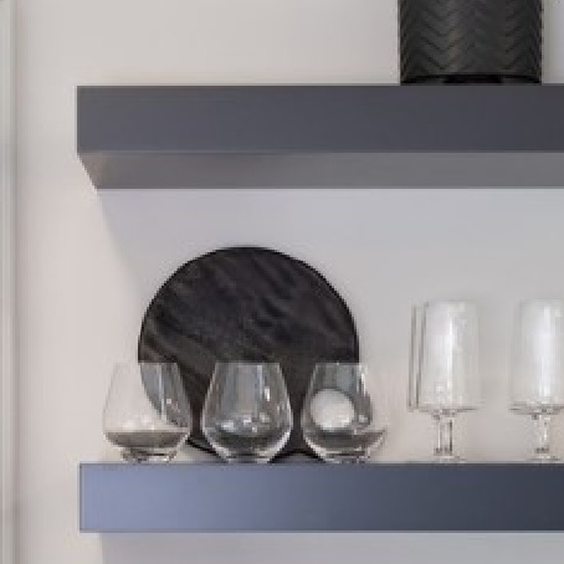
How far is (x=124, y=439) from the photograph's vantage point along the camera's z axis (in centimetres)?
214

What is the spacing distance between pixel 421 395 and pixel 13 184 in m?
0.62

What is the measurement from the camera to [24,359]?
235 cm

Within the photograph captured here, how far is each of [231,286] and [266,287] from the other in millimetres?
46

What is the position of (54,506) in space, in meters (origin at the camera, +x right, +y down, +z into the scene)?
(-0.30, 0.30, 2.33)

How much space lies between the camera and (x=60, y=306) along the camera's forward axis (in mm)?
2356

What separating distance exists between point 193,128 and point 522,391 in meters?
0.52

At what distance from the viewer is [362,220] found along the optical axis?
2.38 metres

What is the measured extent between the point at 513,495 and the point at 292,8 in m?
0.74

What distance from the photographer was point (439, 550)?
7.70ft

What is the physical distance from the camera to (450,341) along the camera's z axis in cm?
217

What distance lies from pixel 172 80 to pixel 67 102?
5.7 inches

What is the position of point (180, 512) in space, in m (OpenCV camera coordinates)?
(-0.12, 0.27, 2.08)

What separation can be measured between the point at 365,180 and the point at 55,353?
18.6 inches

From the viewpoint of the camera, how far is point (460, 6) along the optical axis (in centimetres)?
220

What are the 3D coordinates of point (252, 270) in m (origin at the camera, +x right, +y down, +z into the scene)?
(-0.04, -0.02, 2.35)

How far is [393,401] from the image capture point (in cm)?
236

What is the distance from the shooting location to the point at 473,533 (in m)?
2.29
